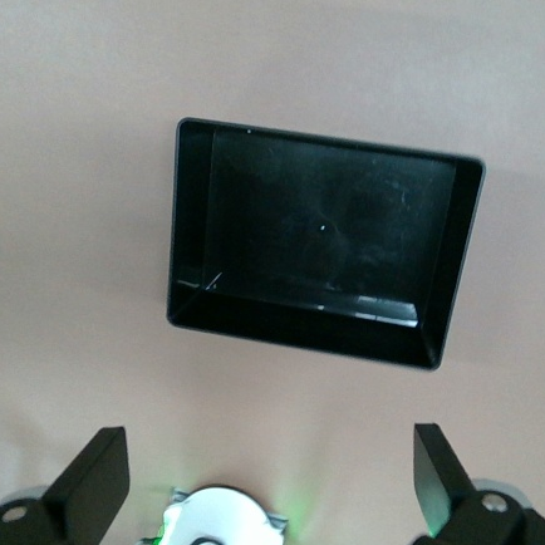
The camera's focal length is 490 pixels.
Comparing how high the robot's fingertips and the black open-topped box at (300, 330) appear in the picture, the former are lower.
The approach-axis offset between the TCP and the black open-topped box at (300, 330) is 43.4 cm.
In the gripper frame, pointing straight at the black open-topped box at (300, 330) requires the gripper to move down.
